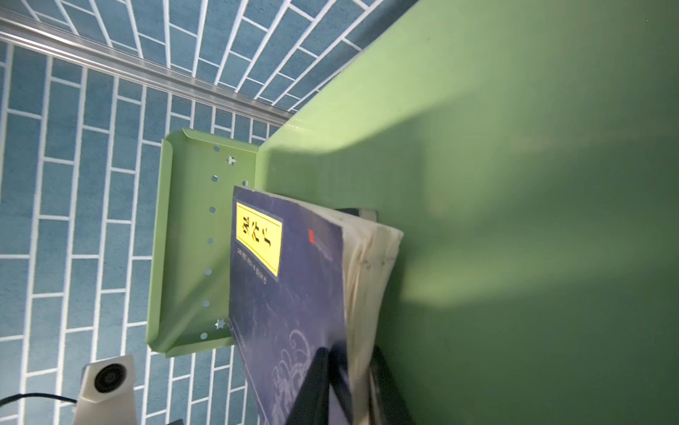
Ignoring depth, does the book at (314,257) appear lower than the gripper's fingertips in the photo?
No.
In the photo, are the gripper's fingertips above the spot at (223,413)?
Yes.
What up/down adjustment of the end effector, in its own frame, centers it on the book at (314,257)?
The gripper's vertical error to the book at (314,257), expressed in its own frame, is 3.3cm up.
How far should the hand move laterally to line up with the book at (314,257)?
I need to move sideways to line up with the book at (314,257), and the move is 1.1cm to the left.
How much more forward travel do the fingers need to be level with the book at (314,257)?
Only counting the approach direction, the book at (314,257) is forward of the fingertip plane by 1.7cm.
